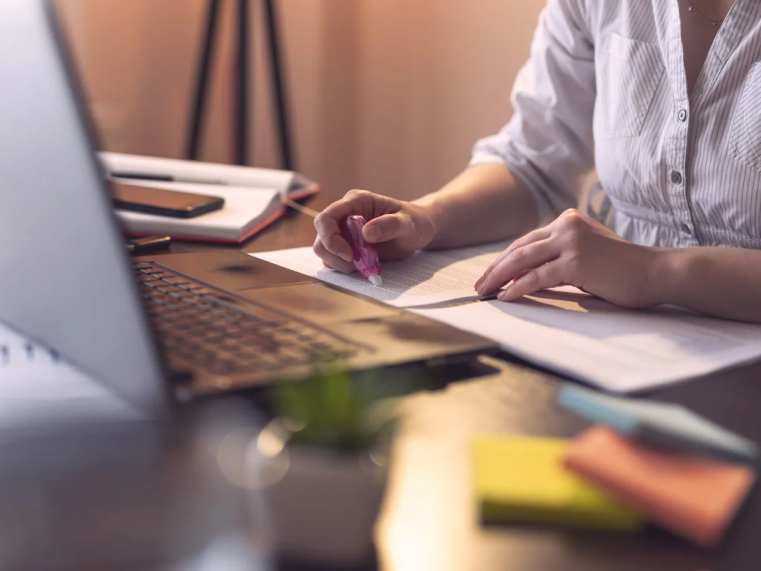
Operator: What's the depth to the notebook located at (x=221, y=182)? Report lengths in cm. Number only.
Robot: 137.2
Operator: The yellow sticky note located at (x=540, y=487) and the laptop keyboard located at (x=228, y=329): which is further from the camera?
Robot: laptop keyboard
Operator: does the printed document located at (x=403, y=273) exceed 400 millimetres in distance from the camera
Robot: yes
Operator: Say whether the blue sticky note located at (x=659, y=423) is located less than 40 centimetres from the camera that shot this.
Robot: no
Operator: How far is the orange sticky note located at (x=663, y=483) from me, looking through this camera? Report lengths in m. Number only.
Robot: 0.548
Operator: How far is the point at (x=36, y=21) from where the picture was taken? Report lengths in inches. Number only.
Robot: 23.7
